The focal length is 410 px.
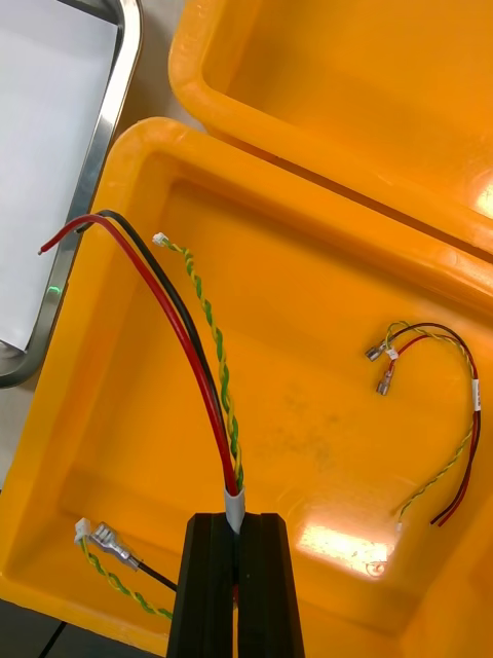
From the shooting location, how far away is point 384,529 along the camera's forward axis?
310 mm

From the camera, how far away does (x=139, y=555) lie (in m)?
0.309

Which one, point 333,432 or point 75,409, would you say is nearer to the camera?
point 75,409

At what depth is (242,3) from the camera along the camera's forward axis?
20.3 centimetres

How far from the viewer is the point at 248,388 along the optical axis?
0.286 m

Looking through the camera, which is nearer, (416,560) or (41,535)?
(41,535)

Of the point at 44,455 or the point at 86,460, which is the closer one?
the point at 44,455

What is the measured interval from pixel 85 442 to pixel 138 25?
26.7 cm

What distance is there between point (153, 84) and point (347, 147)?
0.124 metres

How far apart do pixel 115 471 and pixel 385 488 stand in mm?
203

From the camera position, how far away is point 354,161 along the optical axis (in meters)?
0.192

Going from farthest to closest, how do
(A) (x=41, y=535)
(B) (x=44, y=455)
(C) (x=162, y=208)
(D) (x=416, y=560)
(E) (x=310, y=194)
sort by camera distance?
(D) (x=416, y=560), (A) (x=41, y=535), (C) (x=162, y=208), (B) (x=44, y=455), (E) (x=310, y=194)

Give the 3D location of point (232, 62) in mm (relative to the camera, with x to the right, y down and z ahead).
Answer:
(-3, -151, 228)

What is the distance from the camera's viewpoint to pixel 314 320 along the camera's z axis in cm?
27.3

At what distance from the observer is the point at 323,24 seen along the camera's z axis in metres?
0.233

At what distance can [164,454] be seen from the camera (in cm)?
30.0

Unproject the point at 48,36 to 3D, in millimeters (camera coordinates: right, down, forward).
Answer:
(-111, -172, 236)

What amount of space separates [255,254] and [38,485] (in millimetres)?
197

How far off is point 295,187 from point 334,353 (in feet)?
0.411

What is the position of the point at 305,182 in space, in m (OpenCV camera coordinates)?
(0.032, -0.070, 0.193)

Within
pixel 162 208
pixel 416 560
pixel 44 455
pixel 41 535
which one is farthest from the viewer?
pixel 416 560

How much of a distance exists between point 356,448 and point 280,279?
0.136 metres

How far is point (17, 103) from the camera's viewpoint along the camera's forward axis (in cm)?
24.5
